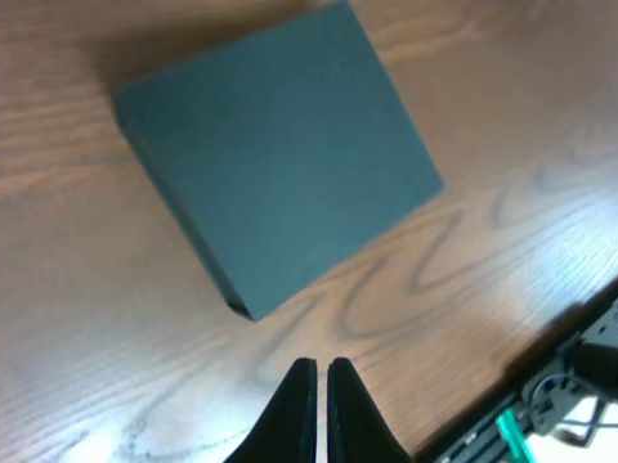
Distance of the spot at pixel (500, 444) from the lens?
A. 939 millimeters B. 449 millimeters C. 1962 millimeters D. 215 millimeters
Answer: B
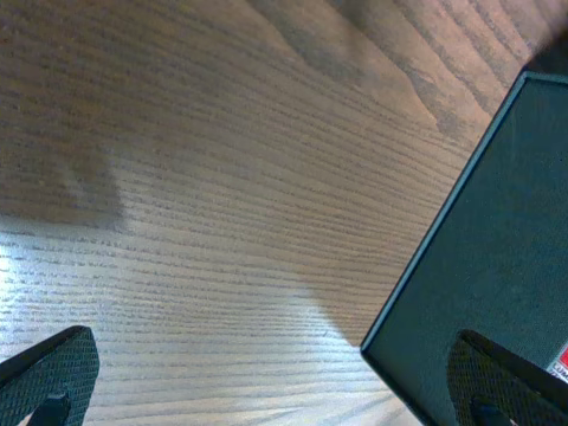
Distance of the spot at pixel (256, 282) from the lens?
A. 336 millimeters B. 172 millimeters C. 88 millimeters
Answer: B
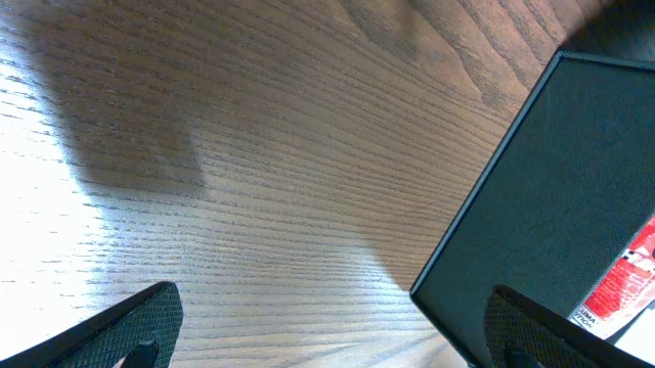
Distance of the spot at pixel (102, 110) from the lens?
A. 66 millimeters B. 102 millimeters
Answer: B
